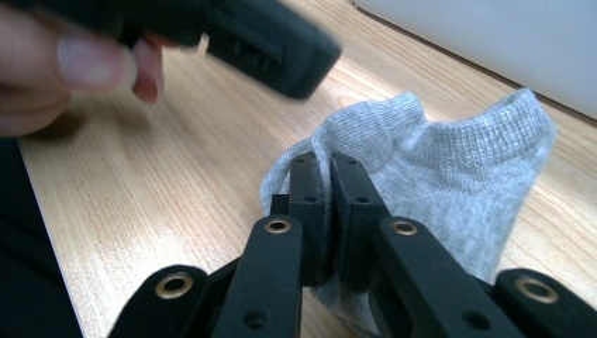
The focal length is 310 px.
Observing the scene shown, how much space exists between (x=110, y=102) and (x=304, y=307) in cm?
14.5

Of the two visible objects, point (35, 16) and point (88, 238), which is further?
point (88, 238)

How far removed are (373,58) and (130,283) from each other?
161 mm

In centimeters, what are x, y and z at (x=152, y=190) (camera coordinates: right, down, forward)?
(-6.2, 0.9, 13.0)

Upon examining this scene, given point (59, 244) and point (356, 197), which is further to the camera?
point (59, 244)

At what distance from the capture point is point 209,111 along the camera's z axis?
0.510 feet

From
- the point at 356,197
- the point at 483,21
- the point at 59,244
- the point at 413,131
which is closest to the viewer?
the point at 356,197

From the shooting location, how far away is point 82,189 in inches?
5.19

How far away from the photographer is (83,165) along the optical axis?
13.9 centimetres

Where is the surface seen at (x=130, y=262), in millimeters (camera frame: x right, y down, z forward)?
(-62, 35, 113)

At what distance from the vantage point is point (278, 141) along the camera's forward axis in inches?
5.62

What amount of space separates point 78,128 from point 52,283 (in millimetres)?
74

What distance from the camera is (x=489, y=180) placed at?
8.3cm

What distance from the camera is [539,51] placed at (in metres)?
0.137

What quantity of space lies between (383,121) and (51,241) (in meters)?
0.133

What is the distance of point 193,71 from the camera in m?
0.175

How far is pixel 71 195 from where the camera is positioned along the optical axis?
13.1 centimetres

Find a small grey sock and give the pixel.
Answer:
[451,175]
